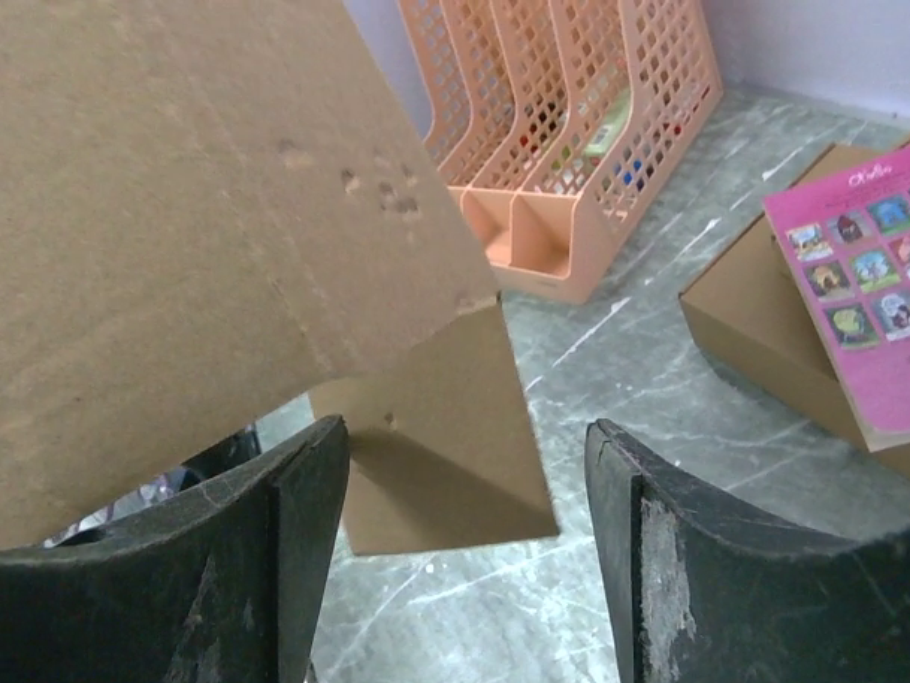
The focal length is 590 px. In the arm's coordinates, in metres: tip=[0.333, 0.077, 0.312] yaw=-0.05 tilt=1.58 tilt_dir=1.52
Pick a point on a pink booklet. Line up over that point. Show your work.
Pink booklet: pixel (864, 232)
Going straight down, the gripper lands at: (477, 420)
Gap right in the picture: about 0.154 m
Gap up in the picture: about 0.209 m
Picture right, in the arm's axes = (cos(yaw), sin(yaw)) = (cos(-0.05), sin(-0.05)) = (0.999, -0.050)
Picture up, in the arm's axes = (-sin(yaw), cos(yaw)) = (0.050, 0.999)
Move = gap right * picture right + gap up * picture up = 0.154 * (0.999, -0.050) + 0.209 * (0.050, 0.999) = (0.164, 0.201) m
New position = tip + move = (0.333, 0.077) + (0.164, 0.201) = (0.497, 0.278) m
Distance to move = sqrt(0.164^2 + 0.201^2) = 0.259 m
Lined up to begin with (within 0.02 m)? 0.259 >= 0.02, so no
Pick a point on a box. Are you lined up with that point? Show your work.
Box: pixel (744, 313)
Going straight down, the gripper lands at: (477, 420)
Gap right in the picture: about 0.074 m
Gap up in the picture: about 0.209 m
Picture right, in the arm's axes = (cos(yaw), sin(yaw)) = (cos(-0.05), sin(-0.05)) = (0.999, -0.050)
Picture up, in the arm's axes = (-sin(yaw), cos(yaw)) = (0.050, 0.999)
Move = gap right * picture right + gap up * picture up = 0.074 * (0.999, -0.050) + 0.209 * (0.050, 0.999) = (0.084, 0.205) m
New position = tip + move = (0.333, 0.077) + (0.084, 0.205) = (0.417, 0.282) m
Distance to move = sqrt(0.084^2 + 0.205^2) = 0.222 m
Lined up (within 0.02 m)? 0.222 >= 0.02, so no
